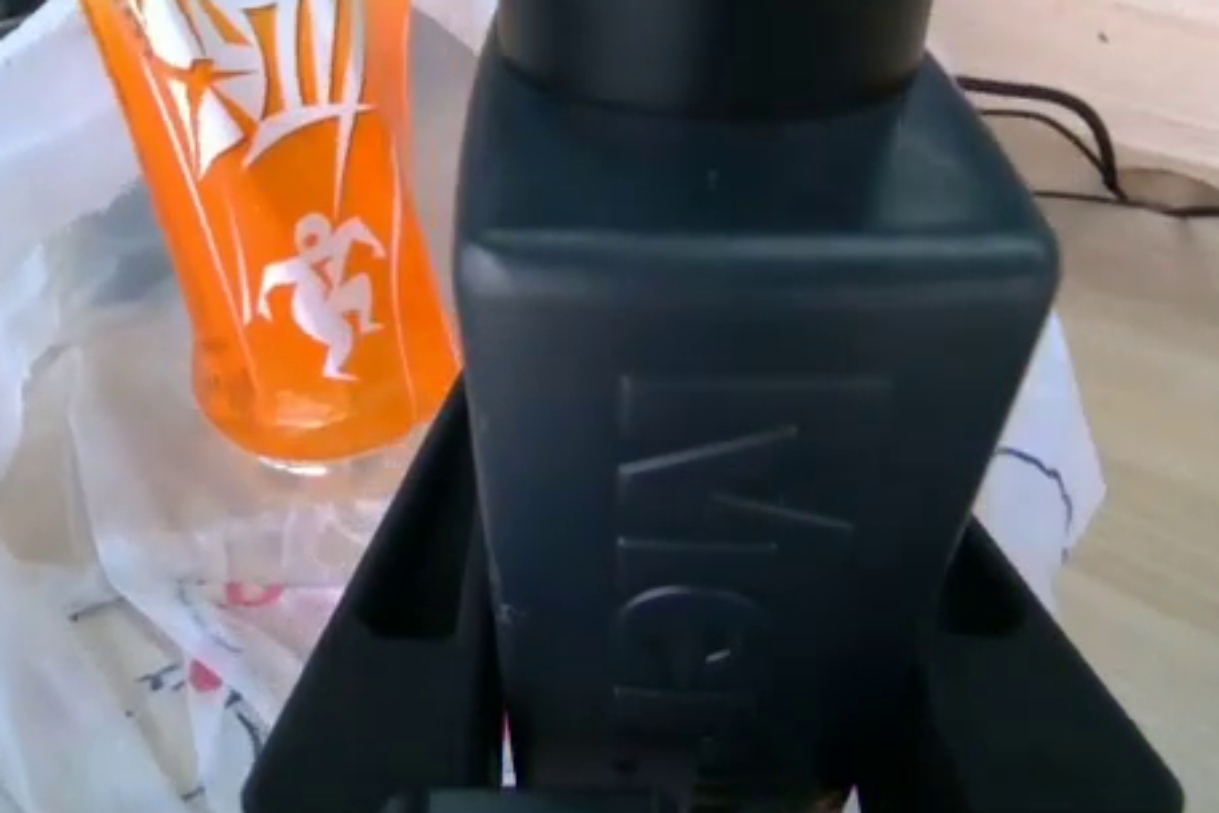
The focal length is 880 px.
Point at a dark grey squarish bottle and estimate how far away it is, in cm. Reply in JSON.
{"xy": [757, 260], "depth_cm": 4.8}
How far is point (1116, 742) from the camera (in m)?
0.07
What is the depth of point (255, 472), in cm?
22.6
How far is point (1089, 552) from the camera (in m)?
0.22
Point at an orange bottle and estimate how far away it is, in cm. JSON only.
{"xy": [247, 17], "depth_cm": 15.1}
